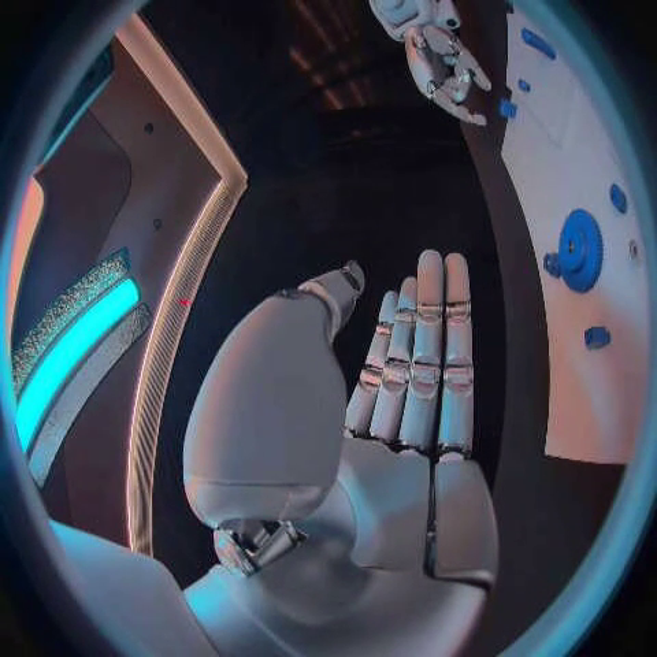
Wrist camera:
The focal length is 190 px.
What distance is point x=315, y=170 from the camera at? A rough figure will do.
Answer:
119 cm
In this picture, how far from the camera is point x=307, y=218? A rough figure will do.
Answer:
105 cm
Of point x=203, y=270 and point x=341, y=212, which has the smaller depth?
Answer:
point x=341, y=212
